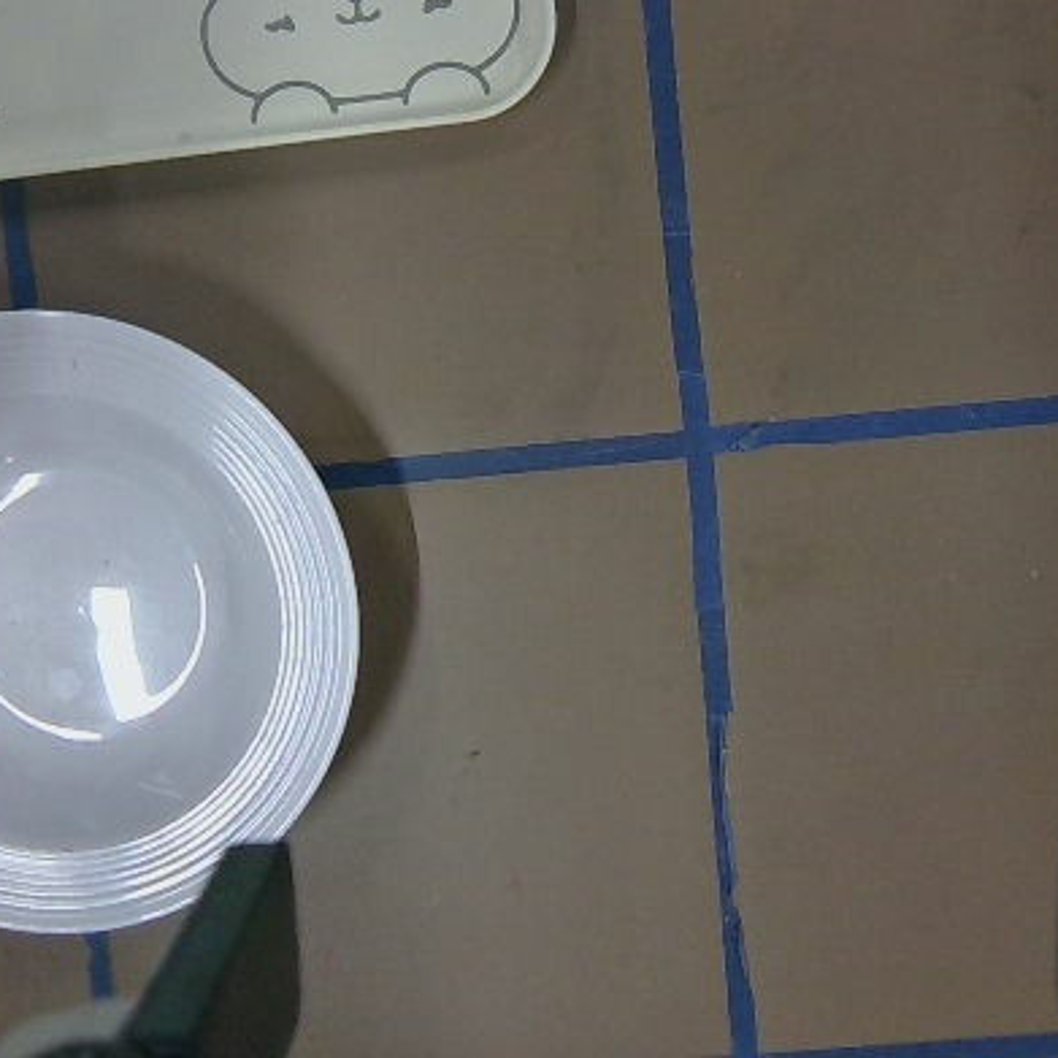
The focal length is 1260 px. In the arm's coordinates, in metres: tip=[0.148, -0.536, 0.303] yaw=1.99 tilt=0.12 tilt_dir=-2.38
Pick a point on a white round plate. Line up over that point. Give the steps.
White round plate: at (50, 631)
Where the gripper would land: (646, 562)
Offset right in the picture ≈ -0.226 m
Offset up in the picture ≈ -0.022 m
Picture right, in the arm's axes = (cos(yaw), sin(yaw)) = (cos(1.99), sin(1.99)) = (-0.407, 0.913)
Picture up, in the arm's axes = (-sin(yaw), cos(yaw)) = (-0.913, -0.407)
Move = offset right × picture right + offset up × picture up = -0.226 × (-0.407, 0.913) + (-0.022) × (-0.913, -0.407) = (0.112, -0.197) m
New position = tip + move = (0.148, -0.536) + (0.112, -0.197) = (0.260, -0.733) m
Length of the move = √(0.112² + (-0.197)²) = 0.227 m
Lined up before the move (within 0.02 m)? 0.227 ≥ 0.02, so no
